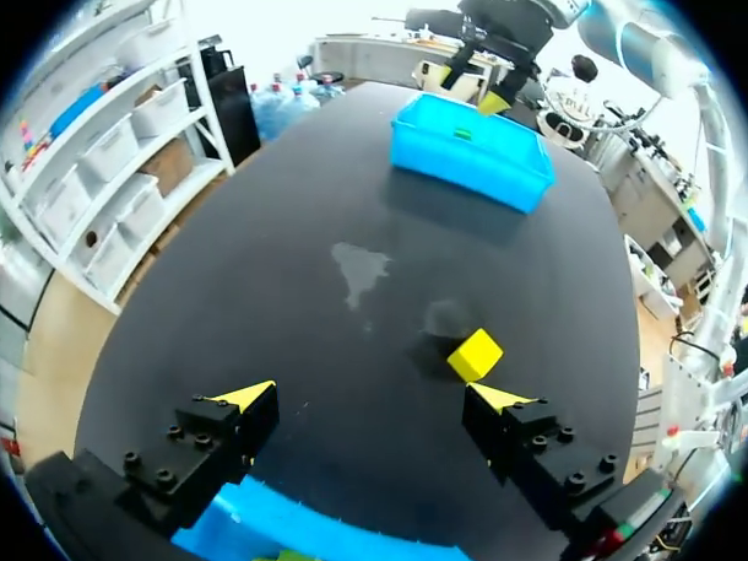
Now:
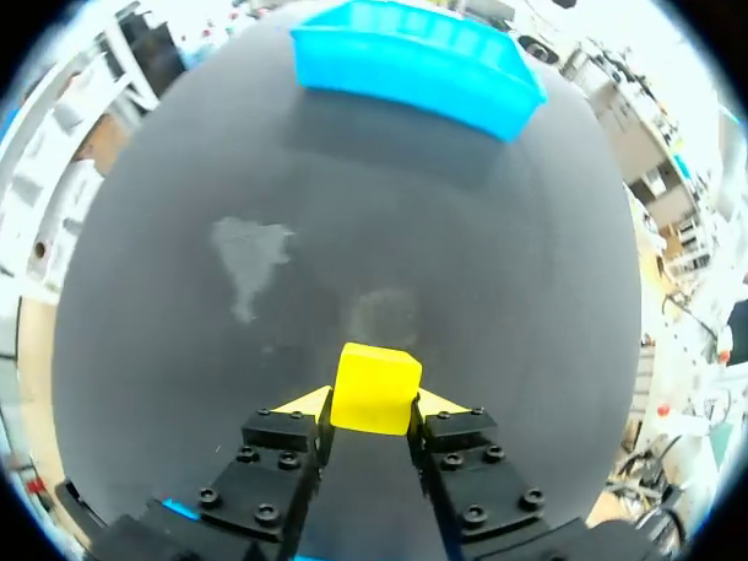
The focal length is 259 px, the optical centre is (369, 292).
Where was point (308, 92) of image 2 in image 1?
[396, 169]
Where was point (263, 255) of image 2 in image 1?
[369, 270]
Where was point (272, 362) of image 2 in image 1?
[372, 338]
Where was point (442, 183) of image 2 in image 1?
[483, 241]
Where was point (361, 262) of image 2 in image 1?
[434, 283]
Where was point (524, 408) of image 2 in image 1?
[541, 395]
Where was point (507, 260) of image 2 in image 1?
[525, 293]
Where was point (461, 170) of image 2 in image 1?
[496, 233]
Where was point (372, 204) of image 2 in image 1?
[440, 250]
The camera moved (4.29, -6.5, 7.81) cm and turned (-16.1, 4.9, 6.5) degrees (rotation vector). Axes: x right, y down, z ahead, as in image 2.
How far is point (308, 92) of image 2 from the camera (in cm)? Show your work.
In image 1: (396, 169)
Lens distortion: too large to triangulate
Depth by eye ≈ 19.3 cm
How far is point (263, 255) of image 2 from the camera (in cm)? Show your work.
In image 1: (369, 270)
Lens distortion: too large to triangulate
Depth by eye ≈ 15.8 cm
